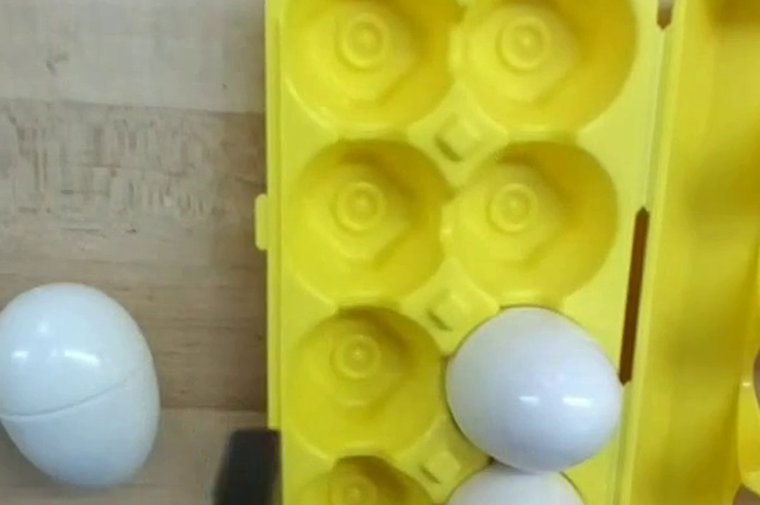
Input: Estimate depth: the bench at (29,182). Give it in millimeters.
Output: The bench at (29,182) sits about 297 millimeters away.
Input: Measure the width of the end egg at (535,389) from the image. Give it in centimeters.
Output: Maybe 4.8 centimeters.
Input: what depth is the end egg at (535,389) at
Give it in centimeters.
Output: About 27.5 centimeters.
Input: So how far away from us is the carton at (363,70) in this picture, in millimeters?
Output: Roughly 291 millimeters.
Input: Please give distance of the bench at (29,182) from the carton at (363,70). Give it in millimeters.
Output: I get 102 millimeters.
